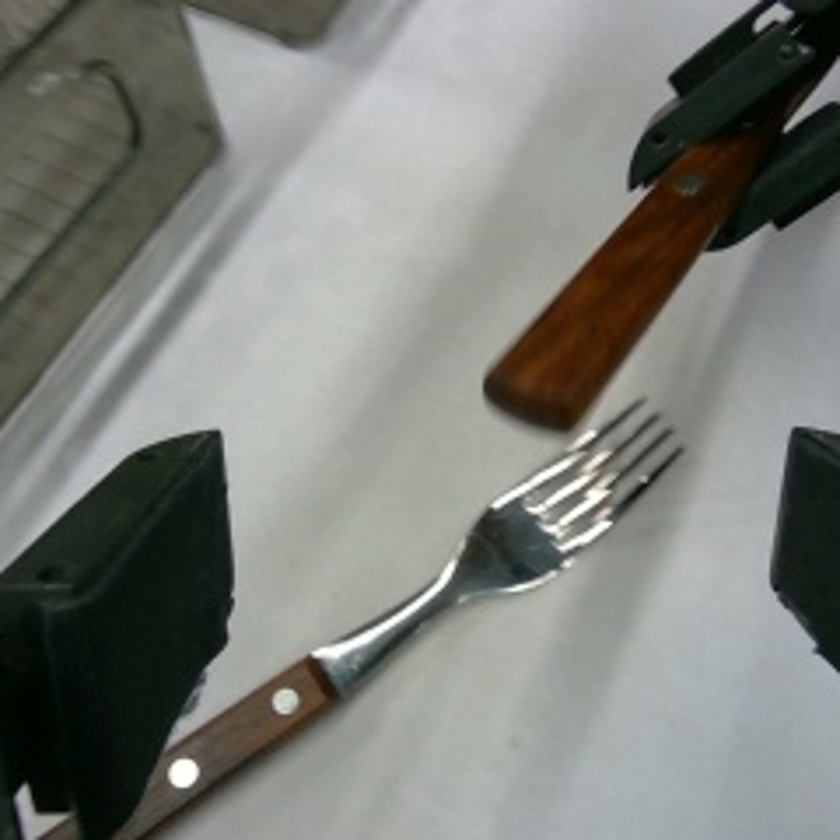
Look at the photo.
Tell me the width of the wooden handle at x=554, y=369 in the real world. Give it in millimeters.
15
Compare the depth of the wooden handle at x=554, y=369 and the fork at x=565, y=505. Which is farther?
fork
